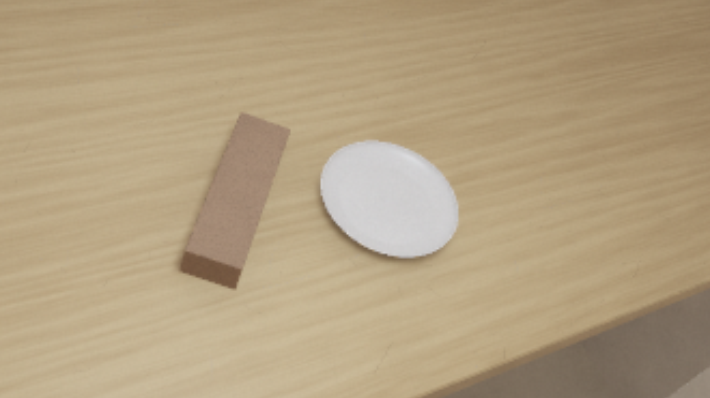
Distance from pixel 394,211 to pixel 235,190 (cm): 16 centimetres
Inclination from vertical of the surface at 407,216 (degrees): 90°
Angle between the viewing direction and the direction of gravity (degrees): 42°
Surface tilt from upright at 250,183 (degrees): 90°
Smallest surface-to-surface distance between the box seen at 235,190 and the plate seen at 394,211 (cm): 4 centimetres
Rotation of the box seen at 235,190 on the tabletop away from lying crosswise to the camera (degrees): 79°
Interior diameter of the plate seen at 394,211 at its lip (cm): 14 centimetres
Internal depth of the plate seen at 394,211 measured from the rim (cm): 1 centimetre
